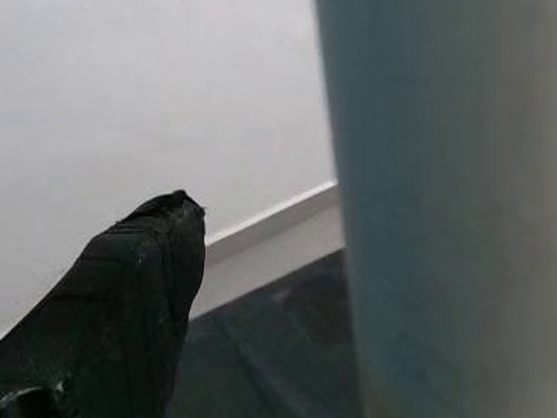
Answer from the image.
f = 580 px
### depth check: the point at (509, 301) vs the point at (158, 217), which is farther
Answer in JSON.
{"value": "point at (158, 217)"}

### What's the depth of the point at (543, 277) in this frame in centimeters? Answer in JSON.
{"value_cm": 7.4}

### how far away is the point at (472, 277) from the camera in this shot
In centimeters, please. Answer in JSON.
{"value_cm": 7.1}

